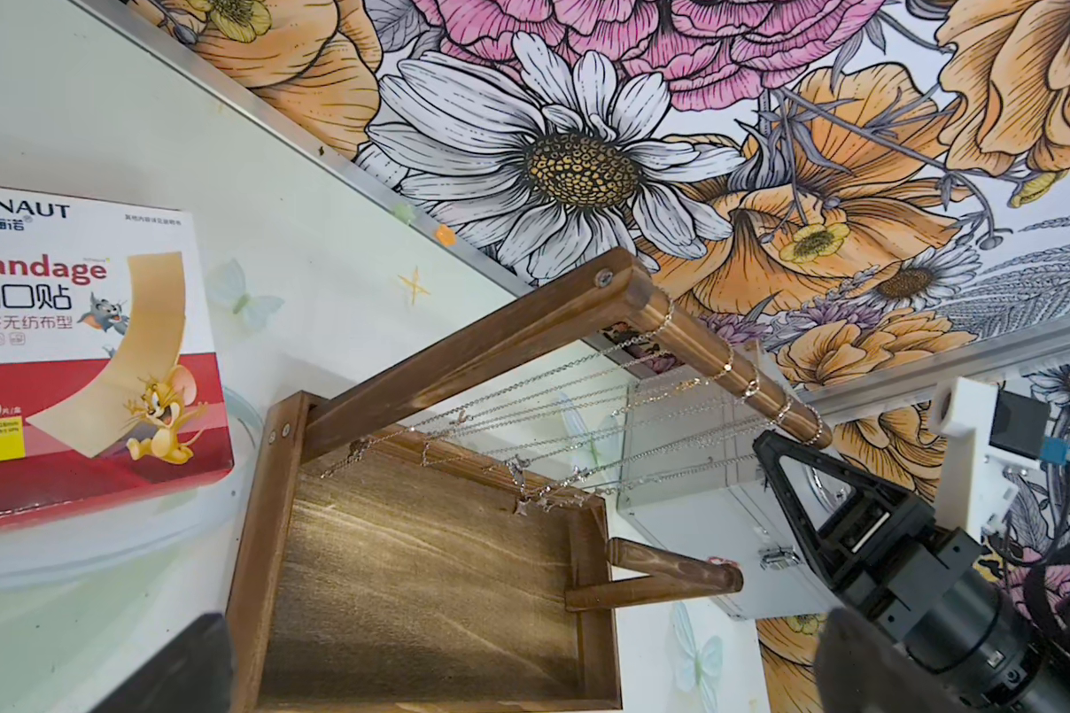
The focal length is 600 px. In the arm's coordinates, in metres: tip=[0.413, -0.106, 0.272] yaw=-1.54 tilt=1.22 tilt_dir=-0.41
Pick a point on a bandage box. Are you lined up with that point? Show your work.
Bandage box: at (69, 411)
Going straight down, the gripper lands at: (44, 680)
Offset right in the picture ≈ -0.034 m (measured in the arm's xy plane; from this camera angle, the point appears right of the landing spot)
Offset up in the picture ≈ 0.090 m
Picture right, in the arm's axes = (cos(yaw), sin(yaw)) = (cos(-1.54), sin(-1.54)) = (0.031, -1.000)
Picture up, in the arm's axes = (-sin(yaw), cos(yaw)) = (1.000, 0.031)
Move = offset right * picture right + offset up * picture up = -0.034 * (0.031, -1.000) + 0.090 * (1.000, 0.031) = (0.089, 0.037) m
Goal = tip + move = (0.413, -0.106) + (0.089, 0.037) = (0.502, -0.069) m
Length of the move = sqrt(0.089^2 + 0.037^2) = 0.096 m
Lined up (within 0.02 m)? 0.096 >= 0.02, so no
